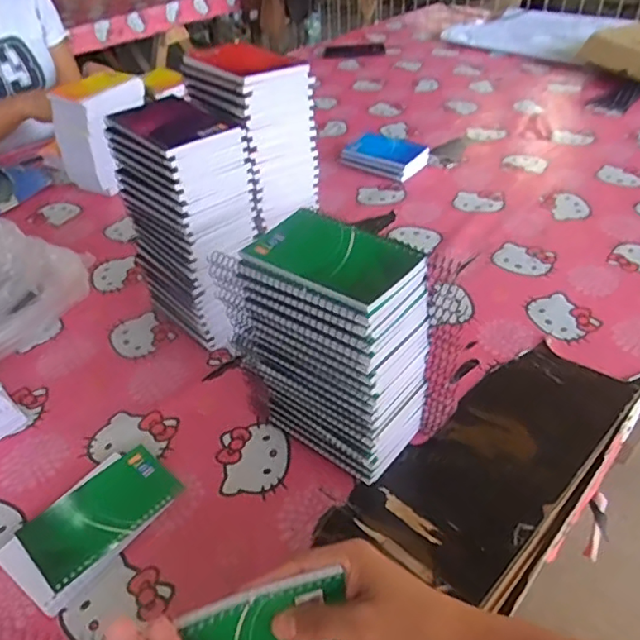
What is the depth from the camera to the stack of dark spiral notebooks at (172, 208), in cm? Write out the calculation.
Opposite edges: (165, 97), (226, 345)
True size parallel to the image plane ≈ 29.1 cm
Size in the image = √((226 - 165)² + (345 - 97)²) = 255 px
Focal length ≈ 570 px
Distance from the camera = focal length × true size / size in the image = 570 × 29.1 / 255 = 65.0 cm
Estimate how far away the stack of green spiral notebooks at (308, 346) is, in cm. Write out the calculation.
Opposite edges: (318, 212), (320, 454)
True size parallel to the image plane ≈ 22.2 cm
Size in the image = √((320 - 318)² + (454 - 212)²) = 242 px
Distance from the camera = focal length × true size / size in the image = 570 × 22.2 / 242 = 52.3 cm
